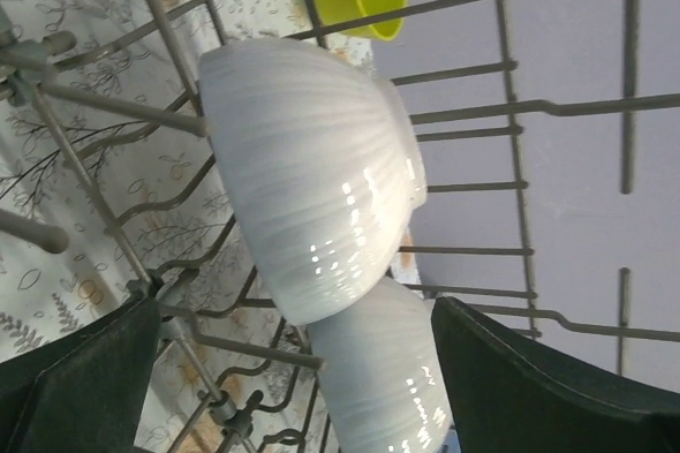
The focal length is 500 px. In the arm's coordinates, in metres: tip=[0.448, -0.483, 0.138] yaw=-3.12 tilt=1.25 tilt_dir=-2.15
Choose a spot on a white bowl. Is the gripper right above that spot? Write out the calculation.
White bowl: at (315, 146)
Spot straight below the gripper: (61, 285)
Error right in the image: about 0.006 m
Error up in the image: about 0.048 m
Image right, in the arm's axes = (cos(yaw), sin(yaw)) = (cos(-3.12), sin(-3.12)) = (-1.000, -0.022)
Image up, in the arm's axes = (-sin(yaw), cos(yaw)) = (0.022, -1.000)
Move = error right * image right + error up * image up = 0.006 * (-1.000, -0.022) + 0.048 * (0.022, -1.000) = (-0.005, -0.048) m
Goal = tip + move = (0.448, -0.483) + (-0.005, -0.048) = (0.443, -0.531) m
Length of the move = sqrt((-0.005)^2 + (-0.048)^2) = 0.048 m
Lined up (within 0.02 m)? 0.048 >= 0.02, so no
